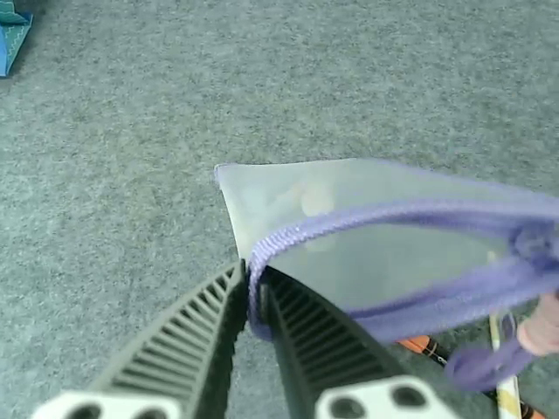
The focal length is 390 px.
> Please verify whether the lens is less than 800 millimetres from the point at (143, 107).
yes
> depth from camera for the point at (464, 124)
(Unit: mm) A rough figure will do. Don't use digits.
three hundred thirty-nine millimetres
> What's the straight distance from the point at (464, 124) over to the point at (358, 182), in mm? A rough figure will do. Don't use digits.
one hundred eighteen millimetres
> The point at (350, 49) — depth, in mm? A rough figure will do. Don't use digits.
three hundred seventy millimetres
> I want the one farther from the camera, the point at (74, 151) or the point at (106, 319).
the point at (74, 151)
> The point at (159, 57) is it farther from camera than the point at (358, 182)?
yes
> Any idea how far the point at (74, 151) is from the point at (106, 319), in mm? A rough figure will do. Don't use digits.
one hundred forty-one millimetres
